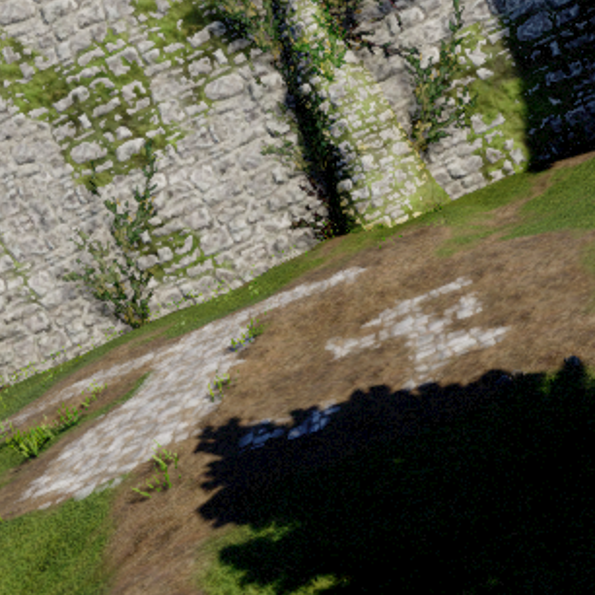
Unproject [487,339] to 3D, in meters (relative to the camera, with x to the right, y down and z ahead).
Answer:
(3.21, 0.68, 10.45)

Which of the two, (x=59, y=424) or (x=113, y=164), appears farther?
(x=113, y=164)

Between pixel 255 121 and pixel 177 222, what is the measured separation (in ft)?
14.3

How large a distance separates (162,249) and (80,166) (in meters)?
3.85

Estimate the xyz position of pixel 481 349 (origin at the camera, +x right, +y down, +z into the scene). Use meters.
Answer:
(3.03, 0.81, 10.22)

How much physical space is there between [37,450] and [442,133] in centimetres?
1355

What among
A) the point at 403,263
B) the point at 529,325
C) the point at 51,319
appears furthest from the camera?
the point at 51,319

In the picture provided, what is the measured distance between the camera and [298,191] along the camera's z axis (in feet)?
68.3

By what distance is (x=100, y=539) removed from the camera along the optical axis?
10.3m

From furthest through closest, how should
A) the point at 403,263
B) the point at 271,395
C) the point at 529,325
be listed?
the point at 403,263
the point at 271,395
the point at 529,325

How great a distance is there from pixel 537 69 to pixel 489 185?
4130mm

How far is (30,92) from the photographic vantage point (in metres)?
21.3

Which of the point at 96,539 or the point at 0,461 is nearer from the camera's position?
the point at 96,539

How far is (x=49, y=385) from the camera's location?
786 inches

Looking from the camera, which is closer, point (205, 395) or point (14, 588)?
point (14, 588)

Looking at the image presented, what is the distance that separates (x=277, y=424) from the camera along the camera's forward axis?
11.1 m

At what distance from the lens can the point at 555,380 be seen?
8.42 m

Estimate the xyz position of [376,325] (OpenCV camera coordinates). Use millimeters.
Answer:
(1731, 533, 13564)

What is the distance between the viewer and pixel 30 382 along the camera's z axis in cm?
2199

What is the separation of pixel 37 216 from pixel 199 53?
7.85 meters

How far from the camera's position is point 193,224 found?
71.6ft

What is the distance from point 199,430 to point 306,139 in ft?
36.5

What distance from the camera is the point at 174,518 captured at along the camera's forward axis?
32.4 ft
